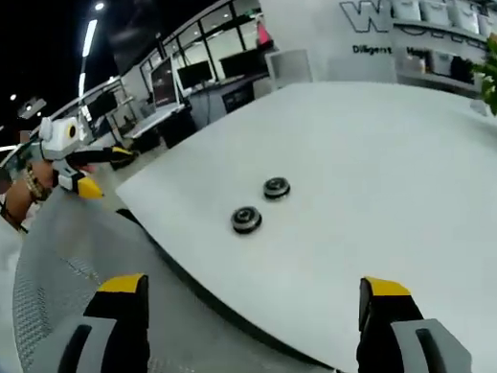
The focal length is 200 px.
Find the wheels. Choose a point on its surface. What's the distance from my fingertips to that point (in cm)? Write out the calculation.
Where the fingertips would meet: at (260, 272), depth ~ 12.5 cm
Wheels: at (246, 219), depth ~ 27.5 cm
Forward = object depth - fingertip depth = 27.5 - 12.5 = 15.0 cm
Right of the fingertips ~ -1.5 cm
Down from the fingertips ~ -0.8 cm
Straight-line distance = sqrt(forward**2 + right**2 + down**2) = sqrt(15.0**2 + (-1.5)**2 + (-0.8)**2) = 15.1 cm
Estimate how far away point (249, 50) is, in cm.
297.4
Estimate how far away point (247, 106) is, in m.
0.908
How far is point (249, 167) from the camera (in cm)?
43.1
